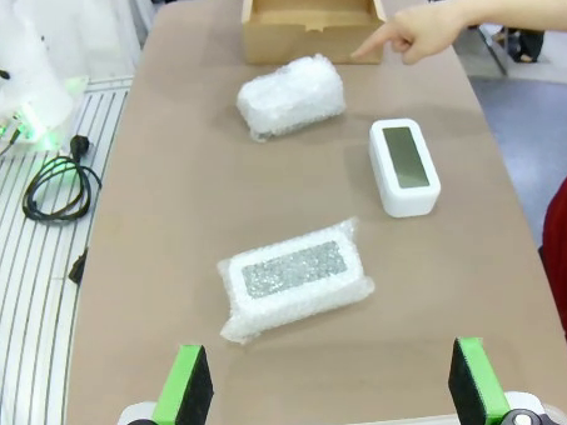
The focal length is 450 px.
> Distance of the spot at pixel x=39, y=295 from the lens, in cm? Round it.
68 centimetres
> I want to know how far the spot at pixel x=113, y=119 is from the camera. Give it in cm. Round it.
91 centimetres
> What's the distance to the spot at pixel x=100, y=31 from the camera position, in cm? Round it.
184 centimetres
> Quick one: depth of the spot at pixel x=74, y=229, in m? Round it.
0.76 metres
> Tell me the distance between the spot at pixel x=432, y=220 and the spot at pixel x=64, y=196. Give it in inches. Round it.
26 inches
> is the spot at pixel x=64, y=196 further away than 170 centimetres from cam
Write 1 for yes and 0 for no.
0
